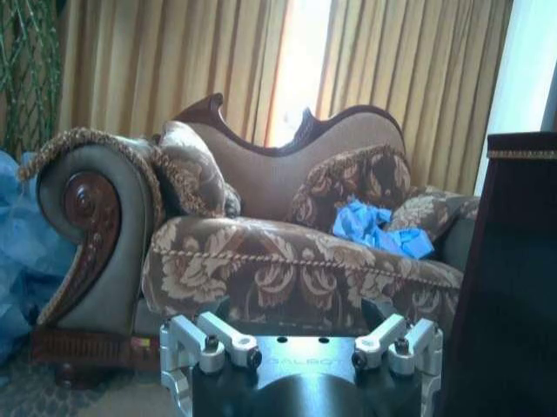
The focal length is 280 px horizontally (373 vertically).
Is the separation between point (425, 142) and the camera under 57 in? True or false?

false

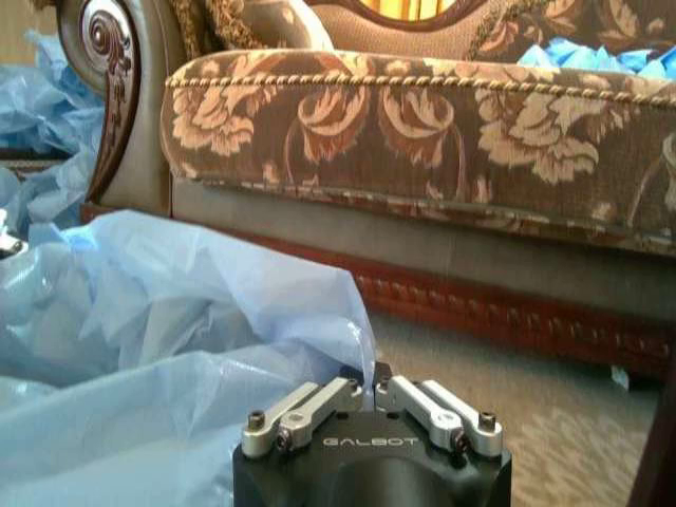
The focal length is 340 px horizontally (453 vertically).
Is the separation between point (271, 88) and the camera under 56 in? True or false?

true

